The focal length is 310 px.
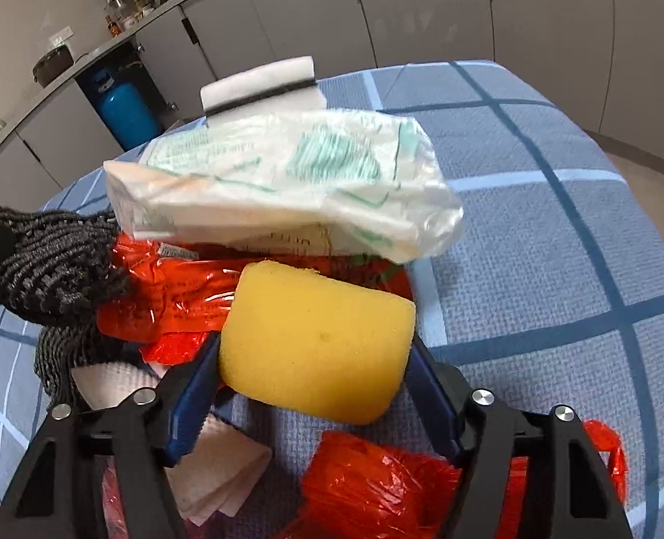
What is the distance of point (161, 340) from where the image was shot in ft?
0.416

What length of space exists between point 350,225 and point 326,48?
117.3 centimetres

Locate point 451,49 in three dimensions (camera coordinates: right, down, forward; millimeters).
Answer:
(406, -708, 763)

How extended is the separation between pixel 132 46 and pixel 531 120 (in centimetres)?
193.9

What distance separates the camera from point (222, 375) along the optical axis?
0.340 feet

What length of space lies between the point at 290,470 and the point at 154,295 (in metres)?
0.105

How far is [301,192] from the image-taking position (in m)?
0.084

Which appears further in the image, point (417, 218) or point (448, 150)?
point (448, 150)

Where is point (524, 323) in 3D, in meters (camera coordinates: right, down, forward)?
(0.090, 0.026, 0.123)

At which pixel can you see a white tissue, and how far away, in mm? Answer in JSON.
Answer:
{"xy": [215, 475], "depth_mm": 96}

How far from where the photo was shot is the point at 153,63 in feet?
3.972

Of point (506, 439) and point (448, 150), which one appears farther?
point (448, 150)

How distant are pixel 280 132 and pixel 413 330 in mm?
85

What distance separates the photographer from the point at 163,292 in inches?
5.37

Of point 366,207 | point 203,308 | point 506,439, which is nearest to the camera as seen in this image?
point 506,439

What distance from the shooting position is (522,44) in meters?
0.621

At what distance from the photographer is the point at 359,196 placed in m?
0.084

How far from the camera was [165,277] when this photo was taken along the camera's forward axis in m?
0.137

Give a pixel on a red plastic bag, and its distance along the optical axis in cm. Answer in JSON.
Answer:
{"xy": [170, 290], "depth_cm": 13.6}

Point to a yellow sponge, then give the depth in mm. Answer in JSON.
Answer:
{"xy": [315, 340], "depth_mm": 105}
